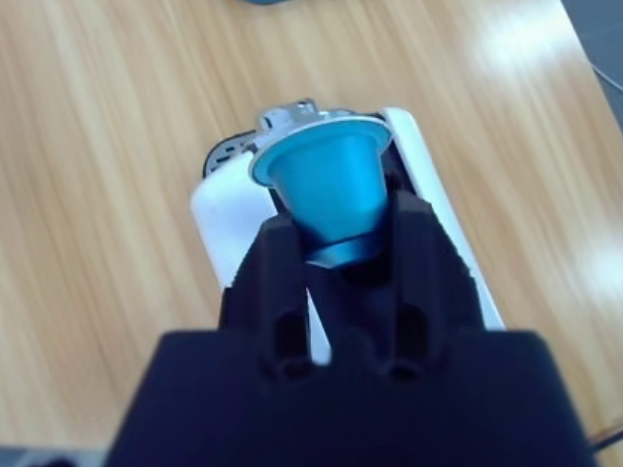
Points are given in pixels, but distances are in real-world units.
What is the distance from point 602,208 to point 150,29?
448 mm

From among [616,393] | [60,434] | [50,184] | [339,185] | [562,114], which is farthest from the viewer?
[562,114]

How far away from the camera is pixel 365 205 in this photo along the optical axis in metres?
0.108

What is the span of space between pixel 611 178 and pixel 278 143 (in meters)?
0.446

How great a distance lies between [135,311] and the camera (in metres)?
0.340

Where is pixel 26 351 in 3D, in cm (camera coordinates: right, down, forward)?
(-19.8, 8.2, 32.6)

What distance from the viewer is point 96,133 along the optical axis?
0.357 meters

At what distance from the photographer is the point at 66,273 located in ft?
1.107

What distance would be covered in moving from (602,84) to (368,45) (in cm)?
128.4

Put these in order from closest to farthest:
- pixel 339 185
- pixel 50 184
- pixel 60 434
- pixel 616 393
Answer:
1. pixel 339 185
2. pixel 60 434
3. pixel 50 184
4. pixel 616 393

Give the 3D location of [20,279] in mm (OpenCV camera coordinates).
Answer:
(-206, 33, 332)

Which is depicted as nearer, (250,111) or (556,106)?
(250,111)

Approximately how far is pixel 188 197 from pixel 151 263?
0.189ft

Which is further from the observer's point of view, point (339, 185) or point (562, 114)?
point (562, 114)

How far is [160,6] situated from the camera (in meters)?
0.381

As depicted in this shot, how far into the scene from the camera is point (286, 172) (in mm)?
110

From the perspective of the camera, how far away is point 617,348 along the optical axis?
1.294 ft

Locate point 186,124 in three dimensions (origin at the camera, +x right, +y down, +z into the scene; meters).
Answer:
(-0.101, -0.089, 0.369)

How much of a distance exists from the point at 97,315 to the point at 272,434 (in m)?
0.326

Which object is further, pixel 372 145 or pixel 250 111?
pixel 250 111

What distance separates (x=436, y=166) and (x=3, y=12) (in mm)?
374

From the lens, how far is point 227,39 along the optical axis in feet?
1.266

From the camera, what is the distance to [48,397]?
323 mm
